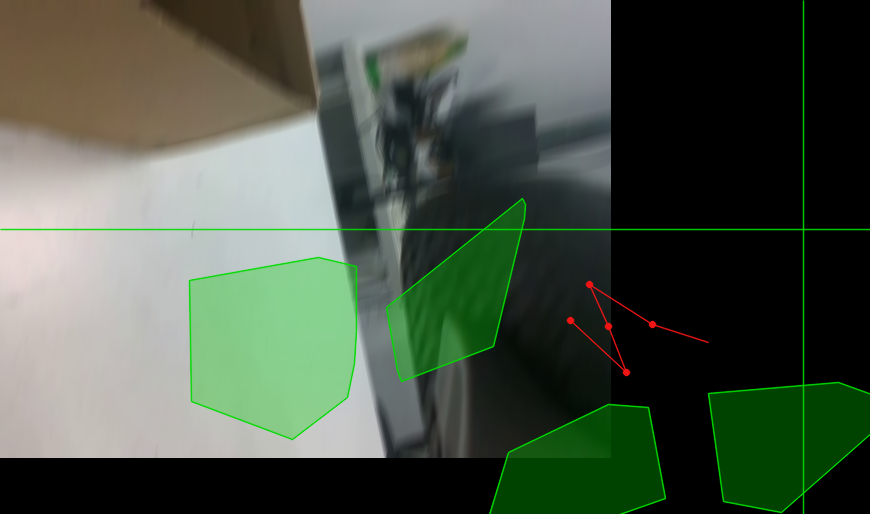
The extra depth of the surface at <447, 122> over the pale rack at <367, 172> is 0.58 m.
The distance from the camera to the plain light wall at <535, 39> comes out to 1.52 m.
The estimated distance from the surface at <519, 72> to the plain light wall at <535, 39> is 0.26 m.
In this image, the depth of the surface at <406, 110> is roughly 1.64 m.
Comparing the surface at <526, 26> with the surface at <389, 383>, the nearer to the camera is the surface at <526, 26>.
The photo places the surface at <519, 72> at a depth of 1.77 m.
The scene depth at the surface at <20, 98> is 0.26 m.
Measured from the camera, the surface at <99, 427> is 0.31 m away.
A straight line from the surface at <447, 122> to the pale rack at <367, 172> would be 0.71 m long.
